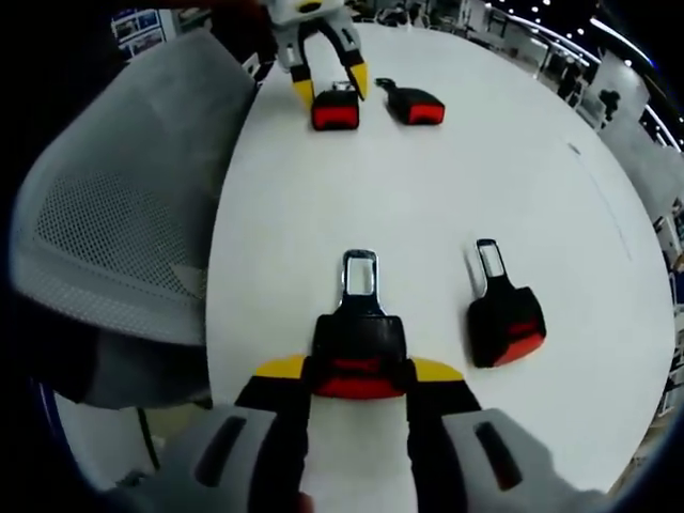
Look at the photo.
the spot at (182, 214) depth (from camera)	0.166 m
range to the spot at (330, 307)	0.139 m
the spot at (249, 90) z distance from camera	0.284 m
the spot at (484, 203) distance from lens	0.171 m
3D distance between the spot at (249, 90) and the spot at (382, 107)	0.246 m
